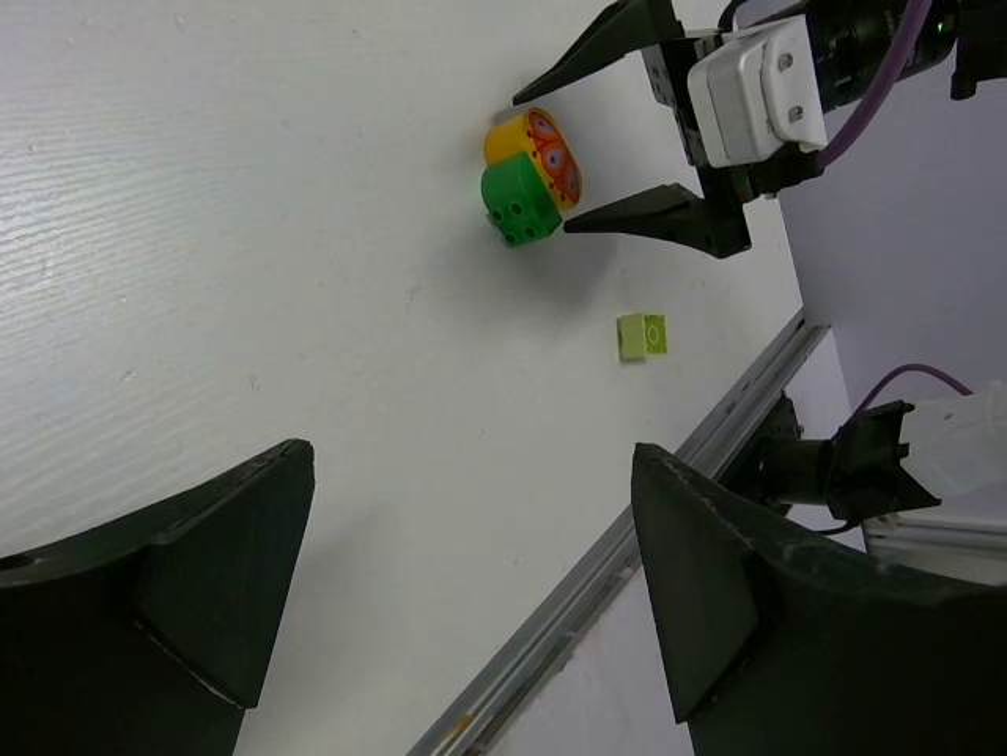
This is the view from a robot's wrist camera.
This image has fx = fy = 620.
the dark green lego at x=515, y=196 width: 0.038m
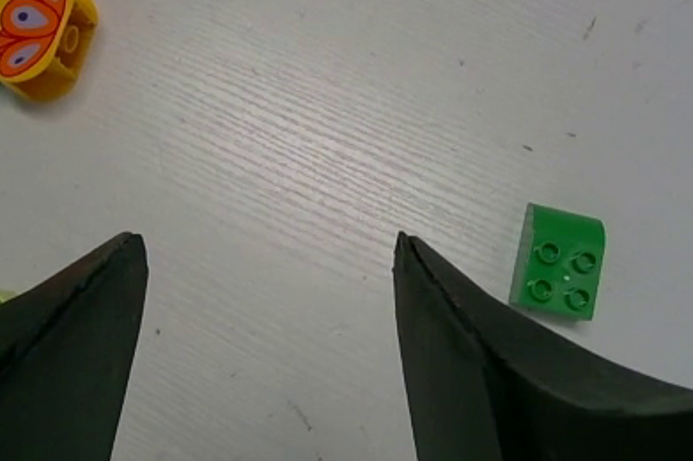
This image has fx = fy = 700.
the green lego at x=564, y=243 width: 0.034m
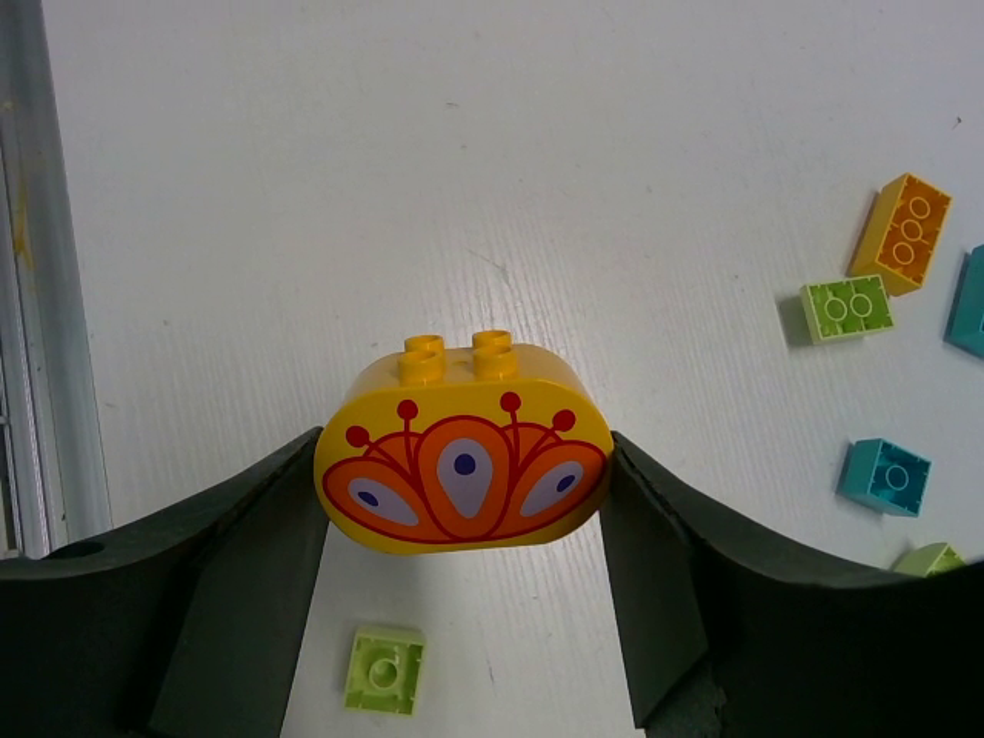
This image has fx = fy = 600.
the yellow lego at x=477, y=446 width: 0.060m
